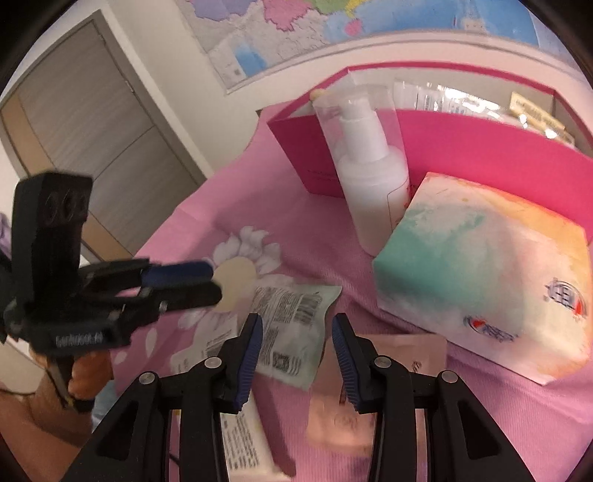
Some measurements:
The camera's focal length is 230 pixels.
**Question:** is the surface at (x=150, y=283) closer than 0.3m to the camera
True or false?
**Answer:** True

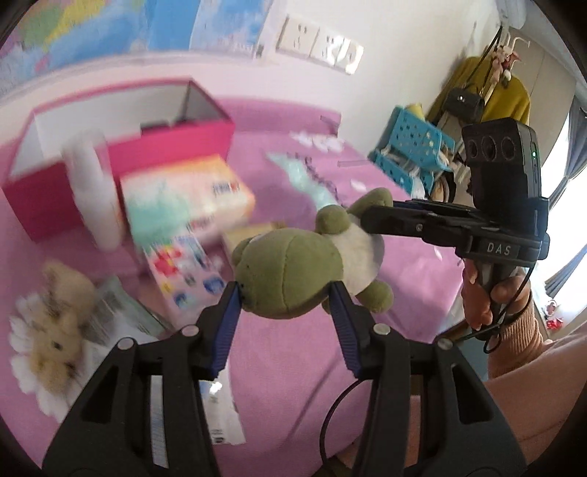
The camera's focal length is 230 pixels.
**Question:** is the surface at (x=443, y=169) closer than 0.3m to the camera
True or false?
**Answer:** False

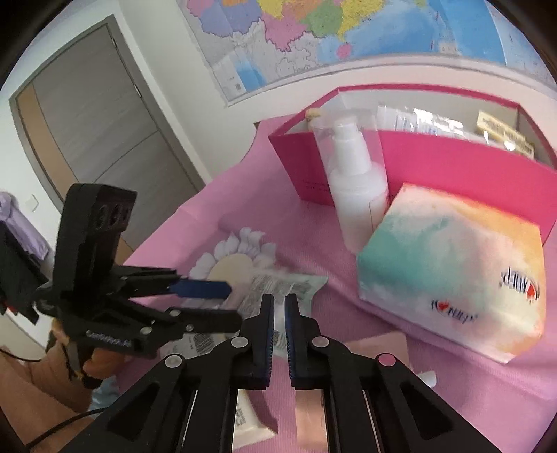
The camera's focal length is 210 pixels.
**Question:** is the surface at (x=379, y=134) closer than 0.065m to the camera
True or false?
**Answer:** False

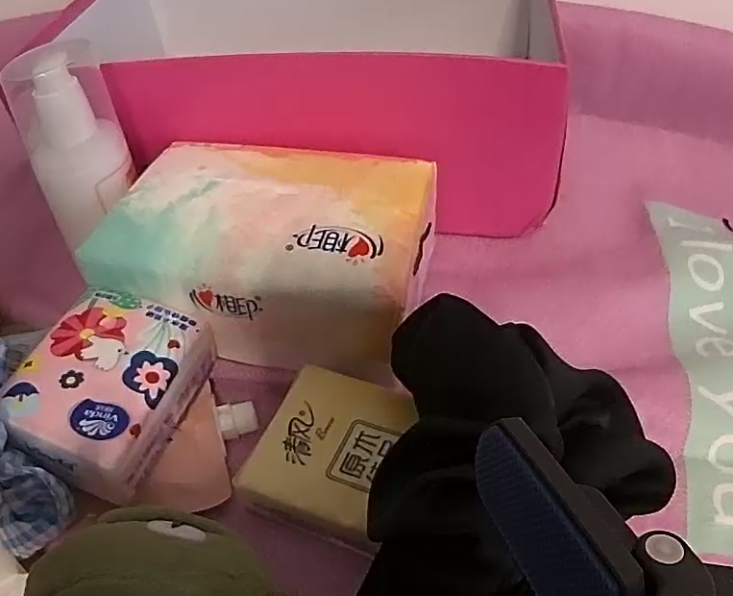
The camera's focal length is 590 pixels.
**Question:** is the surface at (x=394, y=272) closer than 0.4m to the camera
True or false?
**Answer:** True

